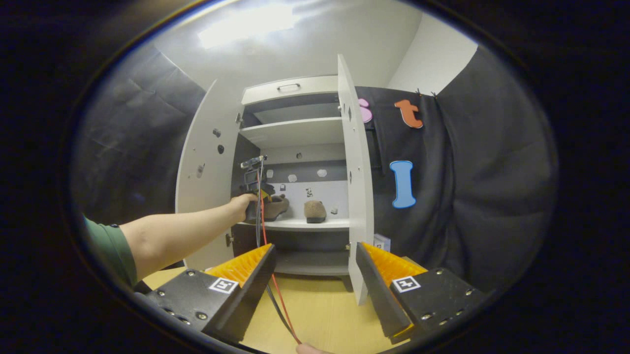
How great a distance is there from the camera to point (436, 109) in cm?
81.7

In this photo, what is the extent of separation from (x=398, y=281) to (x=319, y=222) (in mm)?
475

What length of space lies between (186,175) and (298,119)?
0.69 metres

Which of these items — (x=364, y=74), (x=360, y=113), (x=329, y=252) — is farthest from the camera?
(x=364, y=74)

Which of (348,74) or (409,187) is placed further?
(409,187)

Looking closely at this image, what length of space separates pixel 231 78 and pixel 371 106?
2.783ft

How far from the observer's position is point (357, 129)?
11.57 inches

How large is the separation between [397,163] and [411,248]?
61.0 centimetres

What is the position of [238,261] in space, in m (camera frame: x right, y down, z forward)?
(-0.063, 0.075, 0.102)

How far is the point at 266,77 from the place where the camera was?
1590 millimetres

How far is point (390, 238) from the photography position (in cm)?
79.7

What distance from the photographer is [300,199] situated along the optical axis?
807mm

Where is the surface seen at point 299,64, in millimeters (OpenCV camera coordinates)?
(-209, -1632, 1429)

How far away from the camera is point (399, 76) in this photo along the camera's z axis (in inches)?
54.16

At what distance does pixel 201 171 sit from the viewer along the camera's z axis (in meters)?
0.40

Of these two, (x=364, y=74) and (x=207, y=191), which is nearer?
(x=207, y=191)

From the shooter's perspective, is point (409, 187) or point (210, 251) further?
point (409, 187)

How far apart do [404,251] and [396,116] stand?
3.231ft

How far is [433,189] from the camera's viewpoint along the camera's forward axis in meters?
0.78

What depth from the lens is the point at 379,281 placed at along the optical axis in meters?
0.08

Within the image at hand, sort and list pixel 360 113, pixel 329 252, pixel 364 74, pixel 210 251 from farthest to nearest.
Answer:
1. pixel 364 74
2. pixel 329 252
3. pixel 210 251
4. pixel 360 113

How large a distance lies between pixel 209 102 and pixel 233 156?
28.0 centimetres

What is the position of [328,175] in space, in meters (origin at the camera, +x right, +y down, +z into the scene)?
(0.062, -0.032, 0.811)
